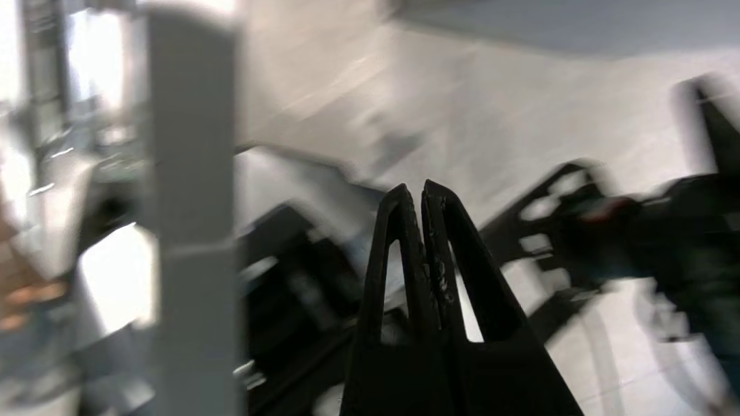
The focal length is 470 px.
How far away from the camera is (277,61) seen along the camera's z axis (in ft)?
2.94

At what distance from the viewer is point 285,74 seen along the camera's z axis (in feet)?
2.98

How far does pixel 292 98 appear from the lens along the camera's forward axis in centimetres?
92.4

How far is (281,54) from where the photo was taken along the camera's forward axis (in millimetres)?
898

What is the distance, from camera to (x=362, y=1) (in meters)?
0.93

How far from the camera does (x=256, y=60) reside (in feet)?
2.91

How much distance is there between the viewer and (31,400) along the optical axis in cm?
76.1

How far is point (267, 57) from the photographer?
2.914 ft

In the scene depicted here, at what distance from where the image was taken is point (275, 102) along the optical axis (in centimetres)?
91.3
